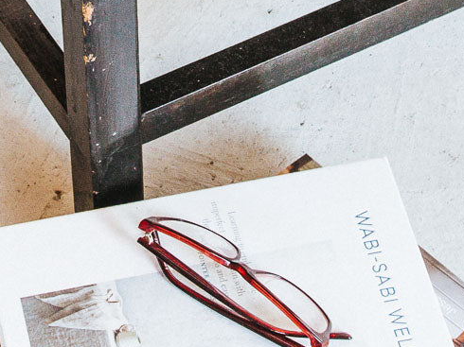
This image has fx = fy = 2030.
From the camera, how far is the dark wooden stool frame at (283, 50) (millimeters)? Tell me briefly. Looking through the camera, the dark wooden stool frame at (283, 50) is about 1176 mm away.
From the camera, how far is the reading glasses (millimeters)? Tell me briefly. Looking through the camera, the reading glasses is about 1114 mm away.
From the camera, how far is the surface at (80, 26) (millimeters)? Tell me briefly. Looking through the camera, the surface at (80, 26) is about 1089 mm away.
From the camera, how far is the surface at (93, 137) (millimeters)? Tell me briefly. Looking through the camera, the surface at (93, 137) is about 1132 mm away.
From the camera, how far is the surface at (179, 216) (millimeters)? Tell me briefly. Looking through the camera, the surface at (179, 216) is about 1140 mm away.
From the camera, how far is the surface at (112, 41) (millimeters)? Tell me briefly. Looking through the camera, the surface at (112, 41) is about 1097 mm away.
